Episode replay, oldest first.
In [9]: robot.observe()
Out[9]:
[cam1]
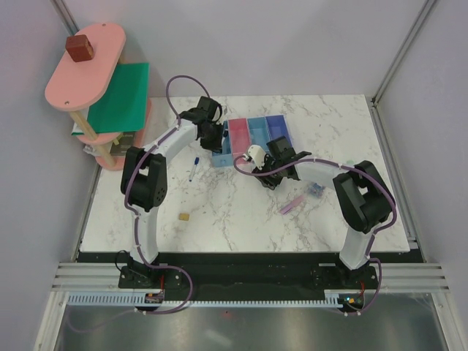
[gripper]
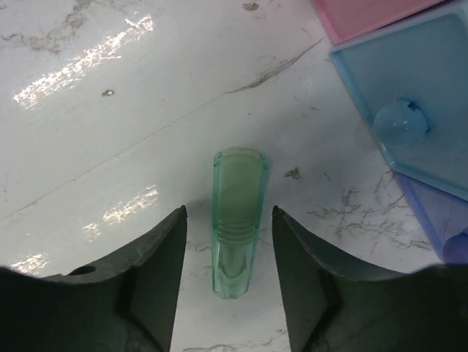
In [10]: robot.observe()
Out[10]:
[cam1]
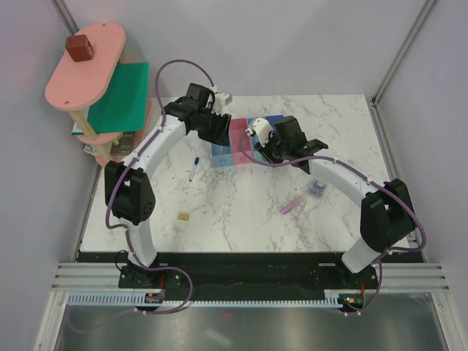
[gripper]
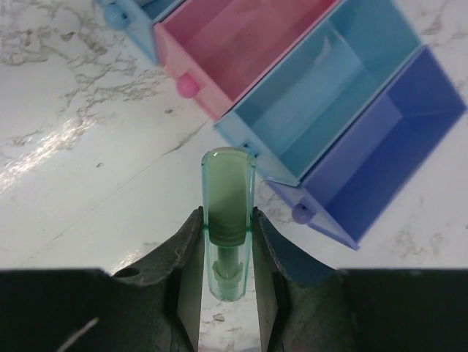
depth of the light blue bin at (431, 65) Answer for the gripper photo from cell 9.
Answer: 86 millimeters
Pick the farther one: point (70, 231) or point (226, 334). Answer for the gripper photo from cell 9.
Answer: point (226, 334)
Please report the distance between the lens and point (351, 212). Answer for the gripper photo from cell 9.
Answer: 164 millimeters
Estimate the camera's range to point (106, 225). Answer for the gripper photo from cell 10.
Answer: 259 millimeters
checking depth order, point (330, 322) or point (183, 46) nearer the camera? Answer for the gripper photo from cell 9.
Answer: point (330, 322)
